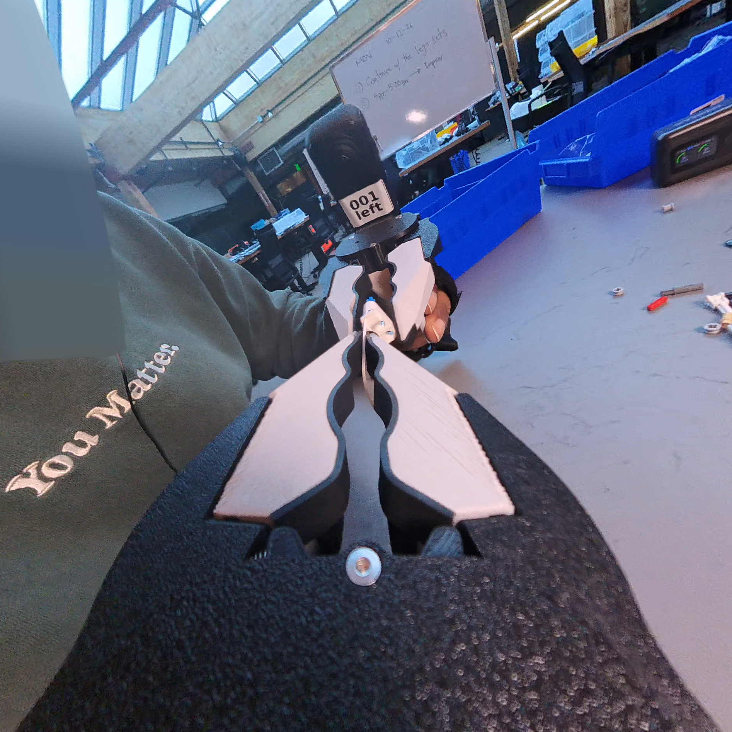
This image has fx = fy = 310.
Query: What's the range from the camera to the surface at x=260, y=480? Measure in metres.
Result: 0.070 metres
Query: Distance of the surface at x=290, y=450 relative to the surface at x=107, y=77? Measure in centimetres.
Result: 723.5 centimetres
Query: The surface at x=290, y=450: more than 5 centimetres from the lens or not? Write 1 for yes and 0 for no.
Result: 1
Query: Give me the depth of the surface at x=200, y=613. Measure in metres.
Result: 0.046 metres
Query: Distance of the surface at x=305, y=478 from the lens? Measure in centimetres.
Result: 7.0 centimetres
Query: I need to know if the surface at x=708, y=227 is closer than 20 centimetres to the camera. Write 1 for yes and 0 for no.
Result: 0
